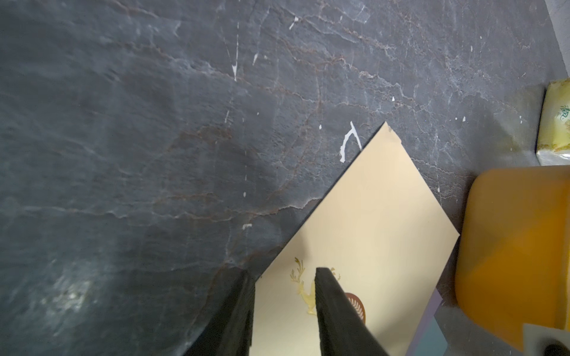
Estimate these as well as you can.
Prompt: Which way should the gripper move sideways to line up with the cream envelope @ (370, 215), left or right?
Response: right

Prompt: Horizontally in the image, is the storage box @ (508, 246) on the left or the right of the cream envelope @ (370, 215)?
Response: right

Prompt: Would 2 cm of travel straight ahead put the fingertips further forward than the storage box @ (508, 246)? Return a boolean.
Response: False

